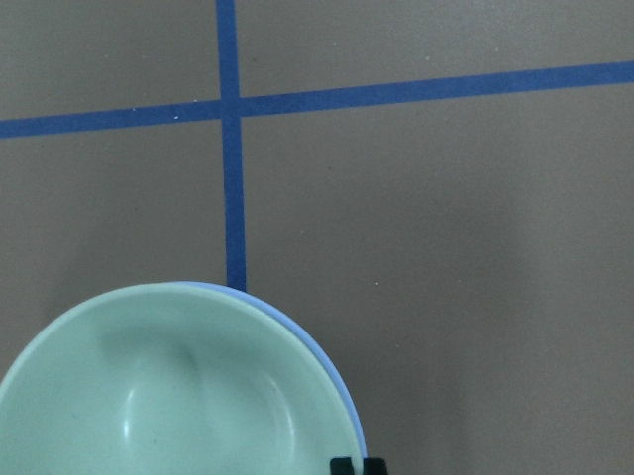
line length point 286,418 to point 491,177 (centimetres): 14.4
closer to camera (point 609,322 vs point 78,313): point 78,313
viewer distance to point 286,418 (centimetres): 19.7
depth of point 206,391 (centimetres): 20.2
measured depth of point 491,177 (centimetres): 21.6
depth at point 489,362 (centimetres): 21.1
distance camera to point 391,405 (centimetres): 21.5
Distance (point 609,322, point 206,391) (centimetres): 18.4
